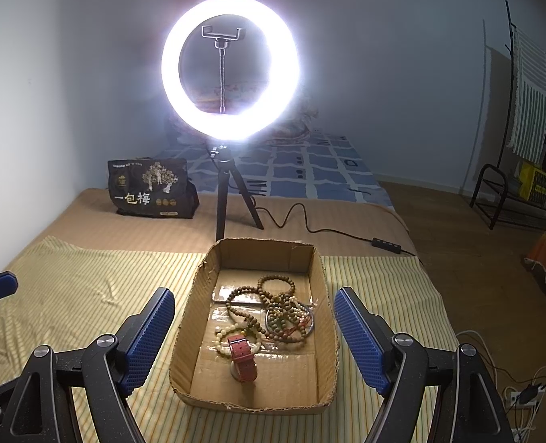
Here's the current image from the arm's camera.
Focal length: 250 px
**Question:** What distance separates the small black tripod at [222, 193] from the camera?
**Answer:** About 0.463 m

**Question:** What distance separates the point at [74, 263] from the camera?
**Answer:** About 0.390 m

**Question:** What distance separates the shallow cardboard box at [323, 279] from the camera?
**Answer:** About 0.331 m

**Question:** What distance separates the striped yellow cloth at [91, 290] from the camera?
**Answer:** About 0.344 m

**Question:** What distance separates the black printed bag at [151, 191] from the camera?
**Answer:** About 0.533 m

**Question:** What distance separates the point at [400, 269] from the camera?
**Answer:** About 0.422 m

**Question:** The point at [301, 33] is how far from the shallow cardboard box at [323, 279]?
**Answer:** About 1.488 m

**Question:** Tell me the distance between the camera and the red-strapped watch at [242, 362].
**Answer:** About 0.221 m

